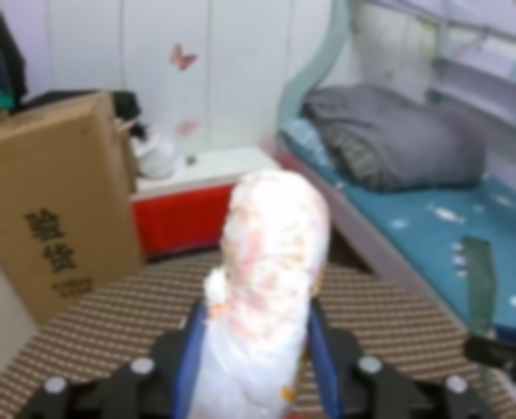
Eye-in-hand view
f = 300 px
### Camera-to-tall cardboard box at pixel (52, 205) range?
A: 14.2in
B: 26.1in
B

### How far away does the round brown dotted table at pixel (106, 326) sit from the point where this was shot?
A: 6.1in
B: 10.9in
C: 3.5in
B

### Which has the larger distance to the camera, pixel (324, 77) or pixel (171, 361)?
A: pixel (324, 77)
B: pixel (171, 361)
A

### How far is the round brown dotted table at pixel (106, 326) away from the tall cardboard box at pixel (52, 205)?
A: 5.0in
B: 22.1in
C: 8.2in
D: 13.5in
B

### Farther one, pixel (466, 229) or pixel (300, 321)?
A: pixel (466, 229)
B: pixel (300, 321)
A

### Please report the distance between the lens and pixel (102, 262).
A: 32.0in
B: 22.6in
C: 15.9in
A

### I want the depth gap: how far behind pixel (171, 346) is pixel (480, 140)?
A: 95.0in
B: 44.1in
B

